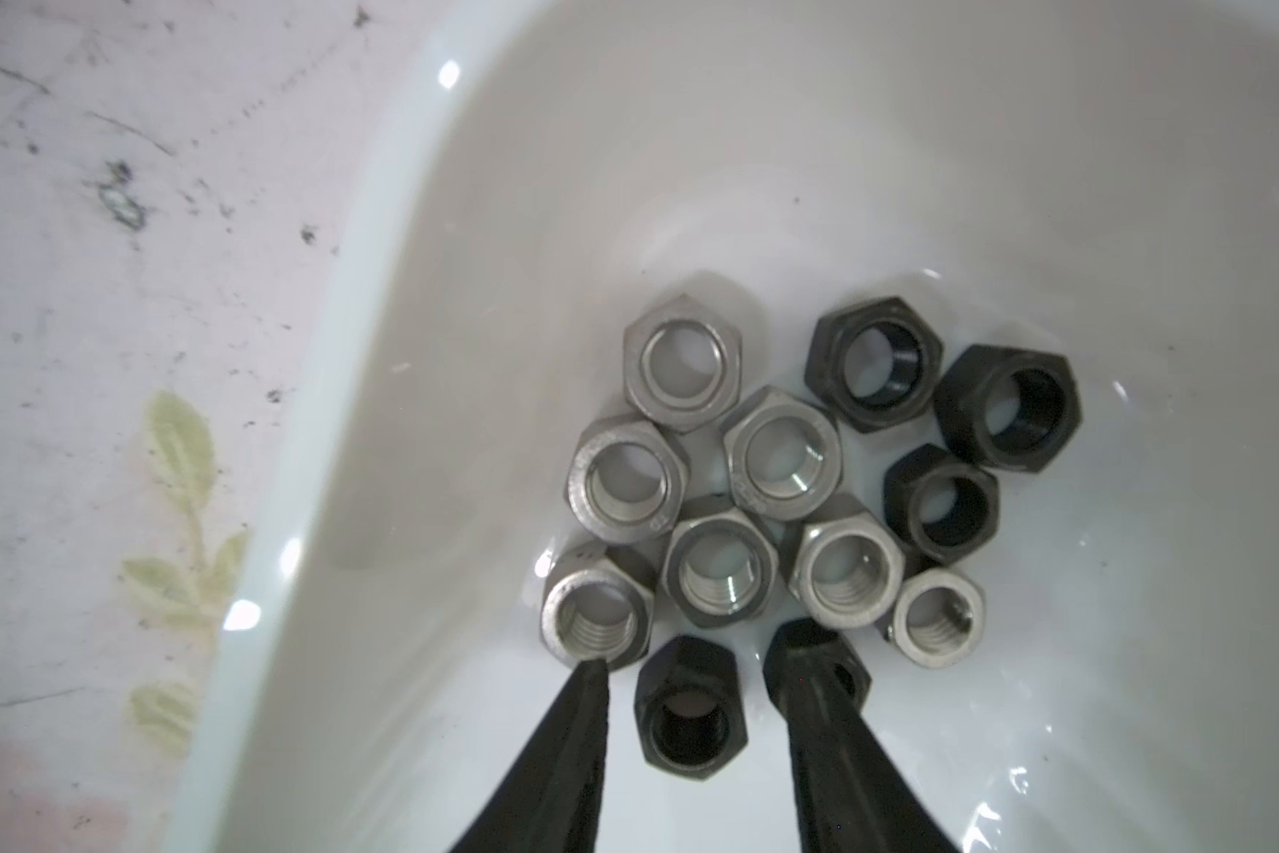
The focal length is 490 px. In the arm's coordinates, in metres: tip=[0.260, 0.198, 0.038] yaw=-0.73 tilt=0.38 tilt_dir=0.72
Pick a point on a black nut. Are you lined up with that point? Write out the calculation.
Black nut: pixel (691, 708)
Where the gripper would land: (692, 639)
Gap right in the picture ≈ 0.000 m
Gap up in the picture ≈ -0.017 m
Picture right, in the arm's axes = (cos(yaw), sin(yaw)) = (cos(-0.73), sin(-0.73)) = (0.745, -0.667)
Picture up, in the arm's axes = (-sin(yaw), cos(yaw)) = (0.667, 0.745)
Move = gap right * picture right + gap up * picture up = 0.000 * (0.745, -0.667) + (-0.017) * (0.667, 0.745) = (-0.011, -0.013) m
Target = tip + move = (0.260, 0.198) + (-0.011, -0.013) = (0.249, 0.185) m
Distance to move = sqrt((-0.011)^2 + (-0.013)^2) = 0.017 m
Lined up (within 0.02 m)? 0.017 < 0.02, so yes
